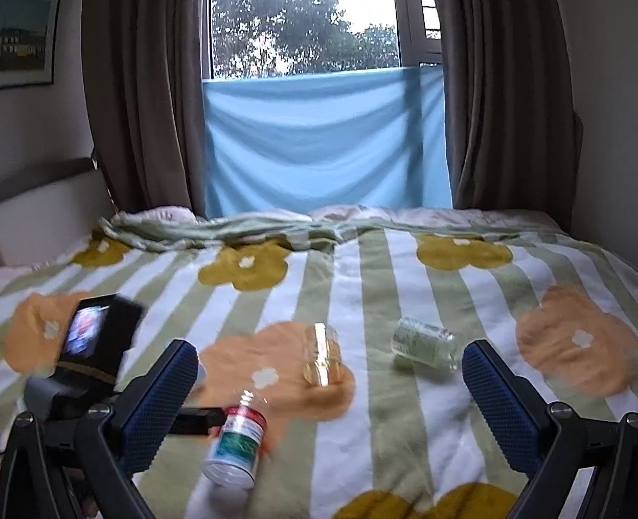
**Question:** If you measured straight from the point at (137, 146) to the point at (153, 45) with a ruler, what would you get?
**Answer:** The actual distance between the point at (137, 146) and the point at (153, 45) is close to 438 mm.

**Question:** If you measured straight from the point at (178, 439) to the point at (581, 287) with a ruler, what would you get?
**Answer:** The actual distance between the point at (178, 439) and the point at (581, 287) is close to 788 mm.

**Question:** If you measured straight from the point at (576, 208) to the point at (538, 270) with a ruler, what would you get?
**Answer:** The actual distance between the point at (576, 208) and the point at (538, 270) is close to 727 mm.

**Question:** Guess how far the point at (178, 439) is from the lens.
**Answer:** By my estimate, the point at (178, 439) is 351 mm from the camera.

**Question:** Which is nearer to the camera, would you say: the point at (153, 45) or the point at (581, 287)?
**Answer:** Looking at the point at (153, 45) and the point at (581, 287), the camera sits closer to the point at (581, 287).

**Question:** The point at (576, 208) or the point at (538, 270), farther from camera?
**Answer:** Of the two, the point at (576, 208) and the point at (538, 270), the farther is the point at (576, 208).

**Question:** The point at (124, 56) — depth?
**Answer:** The point at (124, 56) is at a depth of 941 mm.

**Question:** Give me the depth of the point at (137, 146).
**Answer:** The photo places the point at (137, 146) at a depth of 1116 mm.

